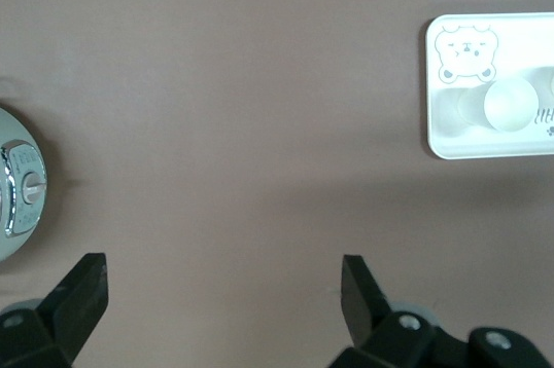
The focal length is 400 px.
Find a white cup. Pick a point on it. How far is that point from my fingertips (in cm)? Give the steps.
Where the fingertips would meet: pixel (224, 276), depth: about 16.4 cm
White cup: pixel (504, 105), depth: about 53.0 cm
Ahead = object depth - fingertip depth = 53.0 - 16.4 = 36.6 cm
Right of the fingertips: about 35.1 cm
Down from the fingertips: about -9.0 cm
Straight-line distance = sqrt(ahead^2 + right^2 + down^2) = sqrt(36.6^2 + 35.1^2 + (-9.0)^2) = 51.5 cm
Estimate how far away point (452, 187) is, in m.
0.62
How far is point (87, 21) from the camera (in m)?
0.58
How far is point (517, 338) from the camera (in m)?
0.10
